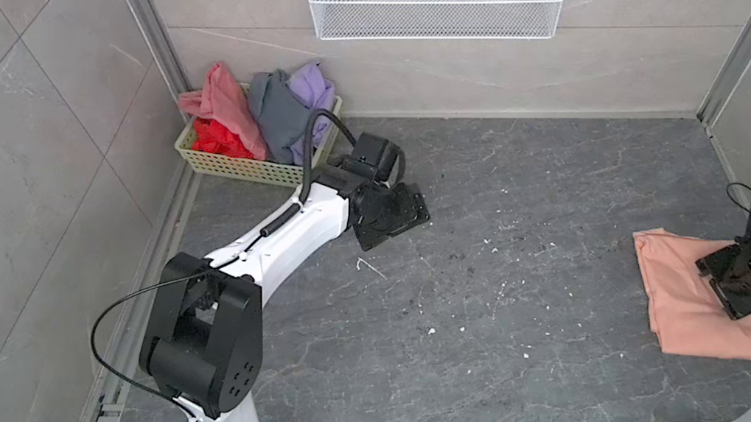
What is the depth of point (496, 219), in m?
1.060
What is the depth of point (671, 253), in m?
0.976
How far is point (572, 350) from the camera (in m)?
0.893
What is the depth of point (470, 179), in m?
1.118
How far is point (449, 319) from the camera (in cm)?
92.4
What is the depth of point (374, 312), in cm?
93.5
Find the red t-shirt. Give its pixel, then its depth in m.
(208, 135), 1.011 m
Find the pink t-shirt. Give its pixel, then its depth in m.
(219, 99), 1.067 m
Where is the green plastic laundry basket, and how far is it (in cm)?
(257, 169), 106.5 cm
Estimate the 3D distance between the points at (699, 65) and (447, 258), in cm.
69.9
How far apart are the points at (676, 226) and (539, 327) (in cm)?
35.5
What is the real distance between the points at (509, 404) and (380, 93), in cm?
70.1
